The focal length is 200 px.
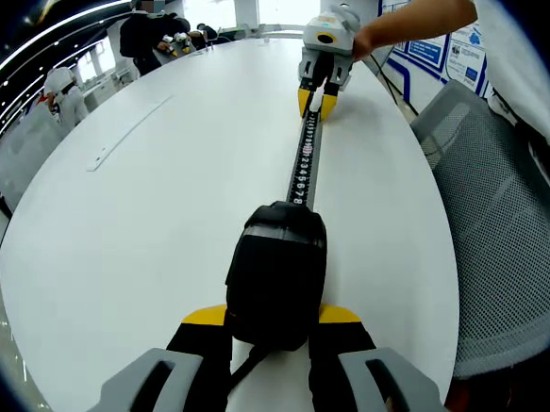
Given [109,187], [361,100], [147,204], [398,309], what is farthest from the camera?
[361,100]

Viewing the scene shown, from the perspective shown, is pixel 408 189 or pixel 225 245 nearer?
pixel 225 245

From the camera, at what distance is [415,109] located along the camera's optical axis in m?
1.97

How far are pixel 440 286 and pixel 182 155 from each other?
1.193ft

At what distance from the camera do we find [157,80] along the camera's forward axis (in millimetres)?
613

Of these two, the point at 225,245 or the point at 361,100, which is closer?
the point at 225,245

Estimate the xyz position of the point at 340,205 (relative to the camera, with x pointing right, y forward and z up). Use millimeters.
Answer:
(68, 202, 1)

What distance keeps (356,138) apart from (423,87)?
2.69m

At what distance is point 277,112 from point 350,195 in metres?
0.21

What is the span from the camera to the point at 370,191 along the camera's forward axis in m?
0.21

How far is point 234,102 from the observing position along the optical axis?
36.2 centimetres

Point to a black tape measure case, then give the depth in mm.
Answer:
(278, 269), 77 mm

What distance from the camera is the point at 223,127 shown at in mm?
299

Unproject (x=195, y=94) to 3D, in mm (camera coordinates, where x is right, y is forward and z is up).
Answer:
(-198, 415, 280)

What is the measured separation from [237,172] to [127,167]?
0.654 feet

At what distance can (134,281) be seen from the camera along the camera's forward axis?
15.3 cm

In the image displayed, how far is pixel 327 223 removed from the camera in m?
0.19

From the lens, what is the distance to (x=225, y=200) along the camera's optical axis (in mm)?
209
